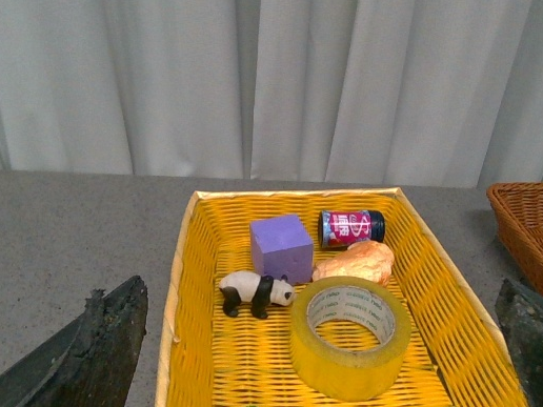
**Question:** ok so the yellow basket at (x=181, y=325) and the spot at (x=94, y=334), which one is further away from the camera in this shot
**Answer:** The yellow basket at (x=181, y=325) is more distant.

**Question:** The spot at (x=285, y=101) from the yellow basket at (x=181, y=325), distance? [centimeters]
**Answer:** Around 37.6 cm, point to point.

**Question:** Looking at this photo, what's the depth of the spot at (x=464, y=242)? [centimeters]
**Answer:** About 58.0 cm.

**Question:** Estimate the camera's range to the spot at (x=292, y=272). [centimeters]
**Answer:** It's roughly 46.8 cm from the lens.

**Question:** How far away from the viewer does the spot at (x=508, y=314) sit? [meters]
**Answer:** It's about 0.093 m away.

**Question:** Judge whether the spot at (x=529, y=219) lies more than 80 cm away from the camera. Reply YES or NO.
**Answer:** NO

